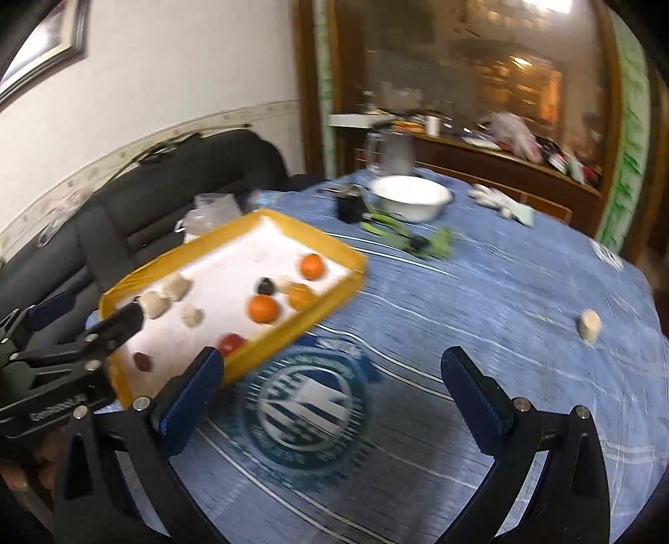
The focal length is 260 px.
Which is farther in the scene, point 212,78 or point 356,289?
point 212,78

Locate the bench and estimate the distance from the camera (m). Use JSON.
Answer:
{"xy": [501, 293], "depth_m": 0.290}

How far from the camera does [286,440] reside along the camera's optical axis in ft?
0.589

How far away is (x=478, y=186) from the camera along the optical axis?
1.751 ft

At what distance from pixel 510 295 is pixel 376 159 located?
0.424 meters

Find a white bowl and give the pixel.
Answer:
(412, 201)

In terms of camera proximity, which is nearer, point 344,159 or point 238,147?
point 238,147

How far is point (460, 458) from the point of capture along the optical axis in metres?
0.152

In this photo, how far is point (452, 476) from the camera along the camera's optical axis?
0.461 feet

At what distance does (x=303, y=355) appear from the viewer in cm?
24.8

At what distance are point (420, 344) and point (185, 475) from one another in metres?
0.263

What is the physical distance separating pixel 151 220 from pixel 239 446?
97.2 cm

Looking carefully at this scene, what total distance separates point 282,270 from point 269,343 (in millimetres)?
143

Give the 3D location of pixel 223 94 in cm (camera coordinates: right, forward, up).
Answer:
(-57.0, 102.3, 96.3)

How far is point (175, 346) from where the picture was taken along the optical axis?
0.251 m

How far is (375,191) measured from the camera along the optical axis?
435 millimetres

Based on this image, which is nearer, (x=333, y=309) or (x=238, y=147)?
(x=333, y=309)

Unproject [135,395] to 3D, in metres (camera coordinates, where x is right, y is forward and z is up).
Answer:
(-0.212, 0.196, -0.128)

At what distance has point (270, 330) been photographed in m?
0.225
